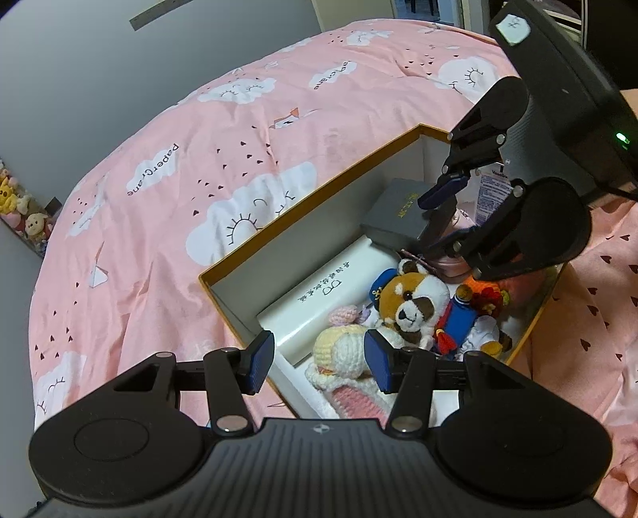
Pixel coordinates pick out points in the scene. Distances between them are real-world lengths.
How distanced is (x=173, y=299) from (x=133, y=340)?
2.94 inches

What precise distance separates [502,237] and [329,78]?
2.306ft

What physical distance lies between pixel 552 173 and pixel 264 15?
2.12 meters

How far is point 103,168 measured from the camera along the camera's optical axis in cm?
79.3

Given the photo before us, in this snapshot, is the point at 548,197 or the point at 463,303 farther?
the point at 463,303

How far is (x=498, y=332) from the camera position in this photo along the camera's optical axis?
8.32 inches

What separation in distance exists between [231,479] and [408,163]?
34.2 cm

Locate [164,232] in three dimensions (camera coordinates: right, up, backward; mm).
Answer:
(-252, 53, -429)

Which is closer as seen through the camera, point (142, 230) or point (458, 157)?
point (458, 157)

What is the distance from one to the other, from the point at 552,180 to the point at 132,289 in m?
0.49

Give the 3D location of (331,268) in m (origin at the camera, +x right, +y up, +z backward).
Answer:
(0.011, -0.003, -0.309)

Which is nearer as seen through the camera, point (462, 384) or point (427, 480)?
point (427, 480)

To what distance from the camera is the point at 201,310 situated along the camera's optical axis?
339mm

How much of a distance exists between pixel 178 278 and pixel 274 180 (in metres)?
0.20

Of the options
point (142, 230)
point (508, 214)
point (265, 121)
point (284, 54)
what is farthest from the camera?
point (284, 54)

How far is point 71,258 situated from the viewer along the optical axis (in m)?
0.52

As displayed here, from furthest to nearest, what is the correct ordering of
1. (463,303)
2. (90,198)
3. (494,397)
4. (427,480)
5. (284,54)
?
(284,54) > (90,198) > (463,303) > (494,397) > (427,480)

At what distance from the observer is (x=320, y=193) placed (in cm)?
26.7

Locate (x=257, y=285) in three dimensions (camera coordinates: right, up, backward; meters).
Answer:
(-0.060, -0.019, -0.276)

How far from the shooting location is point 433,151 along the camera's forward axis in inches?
12.35

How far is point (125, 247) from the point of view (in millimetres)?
455

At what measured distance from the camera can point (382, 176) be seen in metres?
0.31

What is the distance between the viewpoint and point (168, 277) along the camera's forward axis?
0.36 meters
